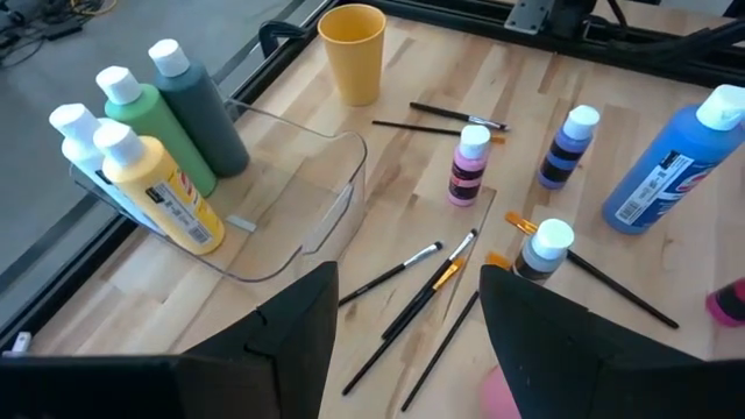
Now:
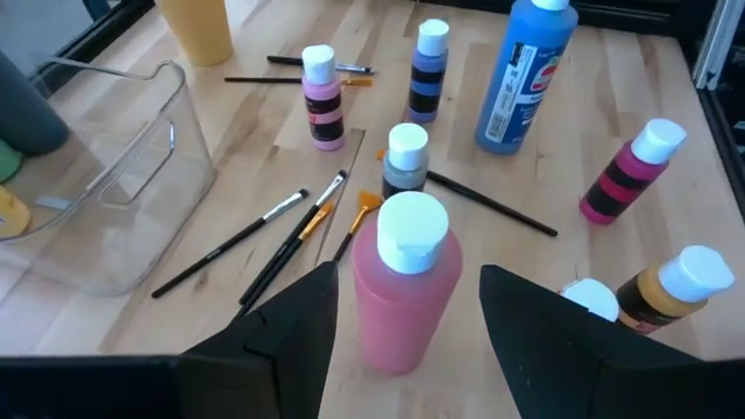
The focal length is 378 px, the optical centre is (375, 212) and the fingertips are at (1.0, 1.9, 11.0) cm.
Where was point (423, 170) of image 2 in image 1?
[560, 259]
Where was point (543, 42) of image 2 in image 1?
[700, 156]
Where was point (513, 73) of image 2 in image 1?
[661, 174]
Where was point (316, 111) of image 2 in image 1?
[461, 177]
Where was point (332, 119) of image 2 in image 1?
[473, 184]
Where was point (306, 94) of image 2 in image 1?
[457, 163]
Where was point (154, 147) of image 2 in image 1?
[339, 208]
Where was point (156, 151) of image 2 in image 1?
[339, 210]
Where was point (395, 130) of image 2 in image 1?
[543, 226]
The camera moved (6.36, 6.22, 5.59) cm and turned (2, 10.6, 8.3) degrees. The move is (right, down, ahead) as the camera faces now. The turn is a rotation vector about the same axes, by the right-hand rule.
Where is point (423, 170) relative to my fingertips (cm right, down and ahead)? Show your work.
Same point in image 1: (560, 259)
Lens distortion: small
With the camera's turn undone = (560, 259) rotated by (-2, -10.6, -8.3) degrees = (486, 248)
Disparity in y = 248 - 170 = 78 px
Pixels from centre = 248 - 212 = 36 px
Depth = (focal length × move down - pixels from centre × move ahead) / disparity = (378 × 6.22 - 36 × 5.59) / 78 = (2351.16 - 201.24) / 78 = 2149.92 / 78 = 27.6 cm
Right of the camera = (x - centre x) × depth / focal length = (423 - 375) × 27.6 / 378 = 3.5 cm
Down from the camera = (y - centre y) × depth / focal length = (170 - 212) × 27.6 / 378 = -3.1 cm
Offset = (right, down, depth) - fingertips = (3.5, -3.1, 27.6) - (1.0, 1.9, 11.0) = (2.5, -5.0, 16.6) cm
Between the fingers? no
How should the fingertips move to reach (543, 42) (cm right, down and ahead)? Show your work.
Same point in image 1: (700, 156)
Lens distortion: small
With the camera's turn undone = (700, 156) rotated by (-2, -10.6, -8.3) degrees = (584, 140)
Disparity in y = 140 - 42 = 98 px
Pixels from centre = 140 - 212 = -72 px
Depth = (focal length × move down - pixels from centre × move ahead) / disparity = (378 × 6.22 - (-72) × 5.59) / 98 = (2351.16 - (-402.48)) / 98 = 2753.64 / 98 = 28.1 cm
Right of the camera ≈ 12.6 cm
Down from the camera ≈ -12.8 cm
Offset = (right, down, depth) - fingertips = (12.6, -12.8, 28.1) - (1.0, 1.9, 11.0) = (11.6, -14.7, 17.1) cm
Between the fingers? no
